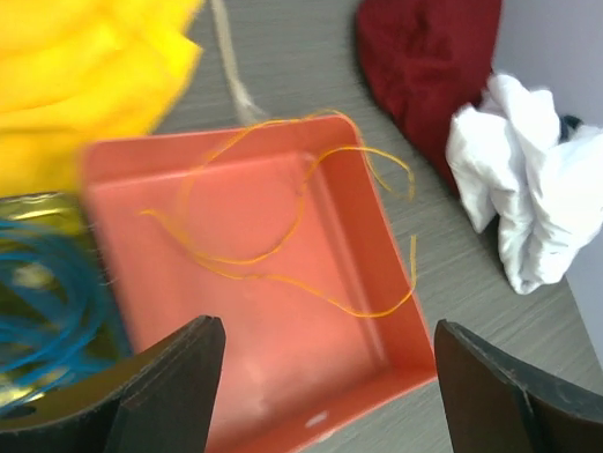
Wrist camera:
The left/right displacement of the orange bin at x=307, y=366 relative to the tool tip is 0.7 in to the left.
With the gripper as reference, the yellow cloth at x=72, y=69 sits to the left.
